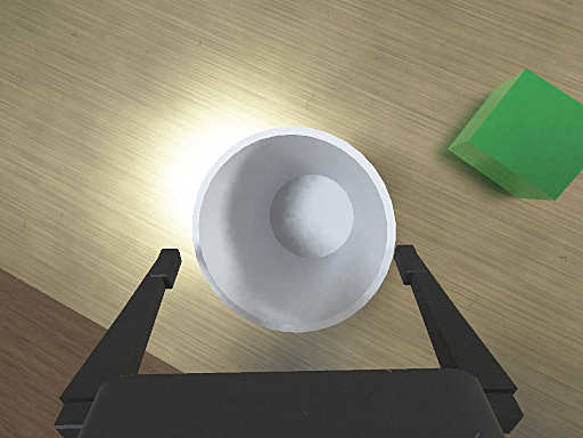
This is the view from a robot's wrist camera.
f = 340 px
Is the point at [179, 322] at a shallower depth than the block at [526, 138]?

nope

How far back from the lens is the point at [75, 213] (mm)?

Around 238 mm.

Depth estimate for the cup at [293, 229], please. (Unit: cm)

About 20.8 cm.

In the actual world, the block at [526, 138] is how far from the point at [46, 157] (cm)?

Somewhere around 28.8 cm.

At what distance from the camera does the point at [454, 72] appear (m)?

It's 0.189 m away.

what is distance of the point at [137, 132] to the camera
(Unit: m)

Estimated at 0.225 m.

